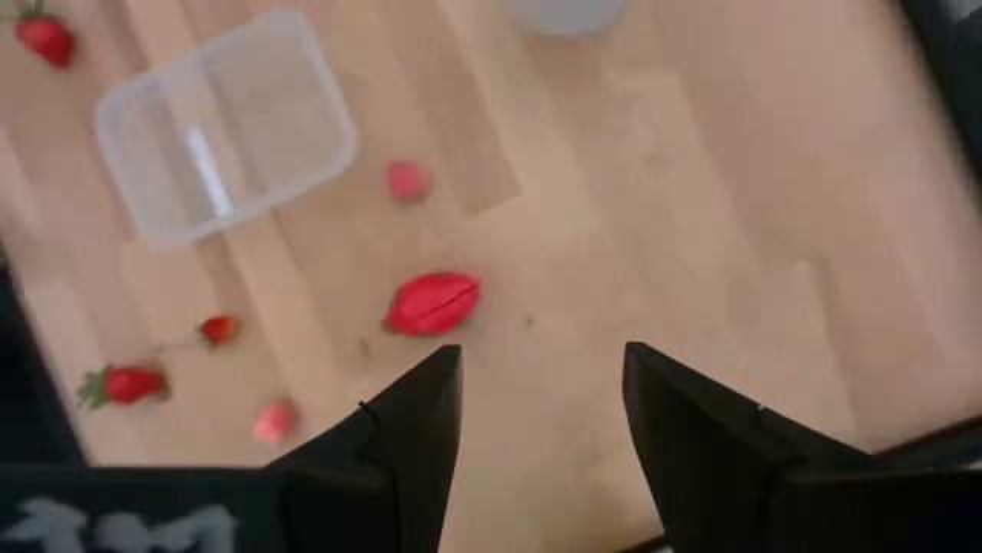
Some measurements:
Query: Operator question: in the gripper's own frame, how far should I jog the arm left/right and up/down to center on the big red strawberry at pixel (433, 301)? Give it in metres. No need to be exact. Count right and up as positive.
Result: [-0.05, -0.08]
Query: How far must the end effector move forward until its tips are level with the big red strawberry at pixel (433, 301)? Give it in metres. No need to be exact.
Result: 0.22
